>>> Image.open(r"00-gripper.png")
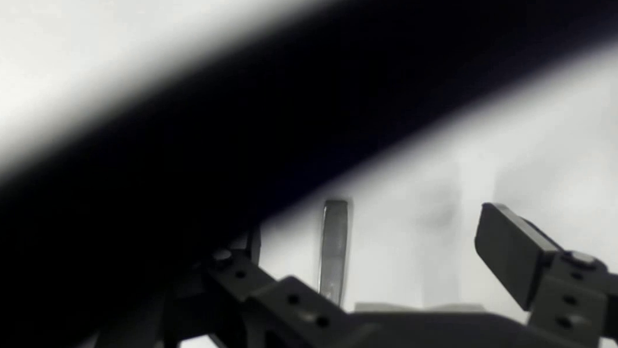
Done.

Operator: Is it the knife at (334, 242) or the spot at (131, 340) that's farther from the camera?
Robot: knife at (334, 242)
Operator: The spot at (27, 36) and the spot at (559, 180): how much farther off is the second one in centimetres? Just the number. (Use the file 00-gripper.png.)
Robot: 4.1
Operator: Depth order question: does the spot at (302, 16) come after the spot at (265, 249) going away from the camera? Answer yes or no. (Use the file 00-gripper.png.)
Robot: no
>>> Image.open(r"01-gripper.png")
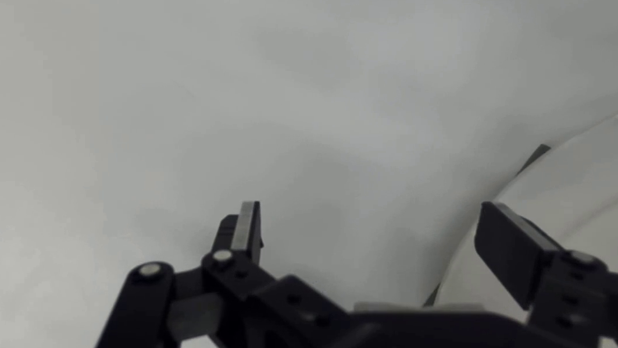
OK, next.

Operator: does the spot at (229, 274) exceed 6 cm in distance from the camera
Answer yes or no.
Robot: yes
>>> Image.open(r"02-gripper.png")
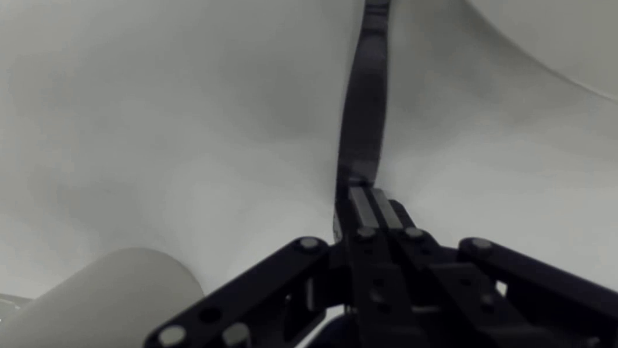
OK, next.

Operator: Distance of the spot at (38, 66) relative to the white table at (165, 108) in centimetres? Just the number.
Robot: 5.8
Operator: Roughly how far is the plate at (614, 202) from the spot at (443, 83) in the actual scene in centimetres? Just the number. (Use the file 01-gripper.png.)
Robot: 9.1
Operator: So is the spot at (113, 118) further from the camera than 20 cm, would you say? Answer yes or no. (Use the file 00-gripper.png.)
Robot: no
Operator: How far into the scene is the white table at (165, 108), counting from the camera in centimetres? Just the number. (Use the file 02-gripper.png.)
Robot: 16.5
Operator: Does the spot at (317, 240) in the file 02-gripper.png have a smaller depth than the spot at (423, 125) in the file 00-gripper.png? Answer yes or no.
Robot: yes
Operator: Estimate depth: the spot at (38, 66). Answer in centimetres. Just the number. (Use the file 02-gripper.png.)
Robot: 16.2
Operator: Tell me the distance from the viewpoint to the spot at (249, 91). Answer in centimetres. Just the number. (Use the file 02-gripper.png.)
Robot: 16.0
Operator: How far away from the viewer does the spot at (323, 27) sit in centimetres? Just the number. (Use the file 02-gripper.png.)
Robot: 15.0
